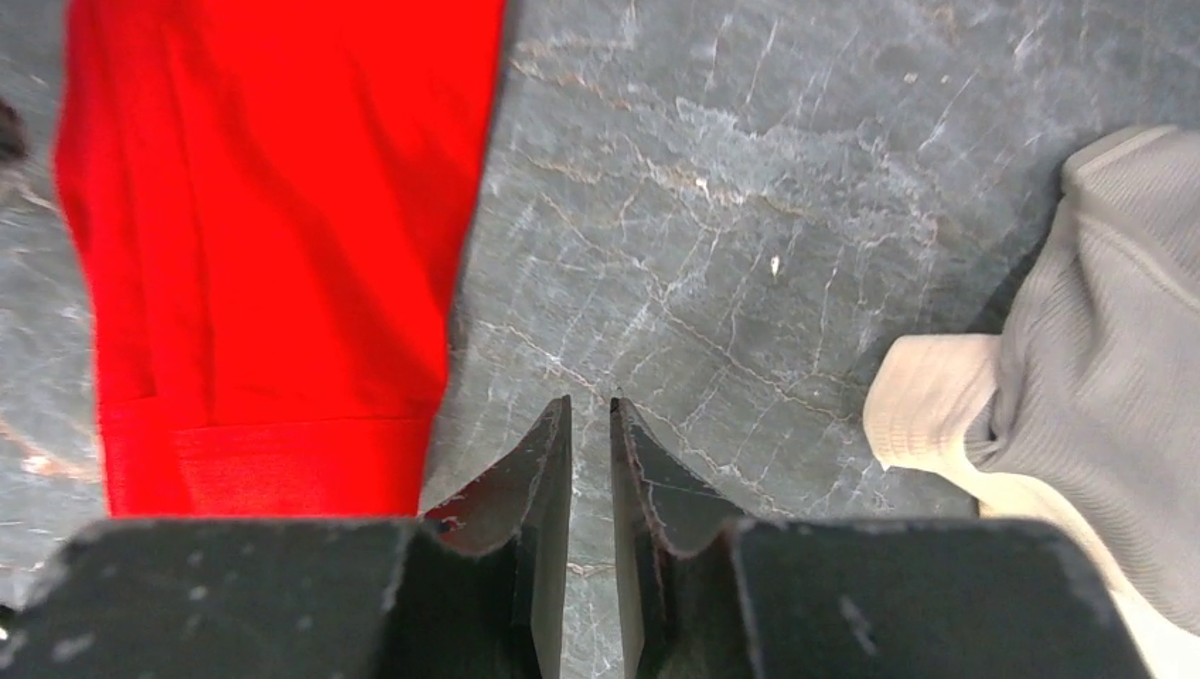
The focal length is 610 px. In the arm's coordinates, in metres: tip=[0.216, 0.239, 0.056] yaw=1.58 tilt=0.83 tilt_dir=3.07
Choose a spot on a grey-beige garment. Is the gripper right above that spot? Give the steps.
Grey-beige garment: at (1097, 399)
Where the gripper would land: (578, 385)
Gap right in the picture ≈ 0.136 m
Gap up in the picture ≈ 0.001 m
Picture right, in the arm's axes = (cos(yaw), sin(yaw)) = (cos(1.58), sin(1.58)) = (-0.009, 1.000)
Picture up, in the arm's axes = (-sin(yaw), cos(yaw)) = (-1.000, -0.009)
Move = gap right × picture right + gap up × picture up = 0.136 × (-0.009, 1.000) + 0.001 × (-1.000, -0.009) = (-0.002, 0.136) m
New position = tip + move = (0.216, 0.239) + (-0.002, 0.136) = (0.214, 0.375) m
Distance to move = √((-0.002)² + 0.136²) = 0.136 m
Lined up (within 0.02 m)? 0.136 ≥ 0.02, so no
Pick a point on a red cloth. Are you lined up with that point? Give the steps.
Red cloth: at (272, 137)
Where the gripper would land: (578, 385)
Gap right in the picture ≈ -0.082 m
Gap up in the picture ≈ 0.070 m
Picture right, in the arm's axes = (cos(yaw), sin(yaw)) = (cos(1.58), sin(1.58)) = (-0.009, 1.000)
Picture up, in the arm's axes = (-sin(yaw), cos(yaw)) = (-1.000, -0.009)
Move = gap right × picture right + gap up × picture up = -0.082 × (-0.009, 1.000) + 0.070 × (-1.000, -0.009) = (-0.069, -0.083) m
New position = tip + move = (0.216, 0.239) + (-0.069, -0.083) = (0.147, 0.156) m
Distance to move = √((-0.069)² + (-0.083)²) = 0.108 m
Lined up (within 0.02 m)? 0.108 ≥ 0.02, so no
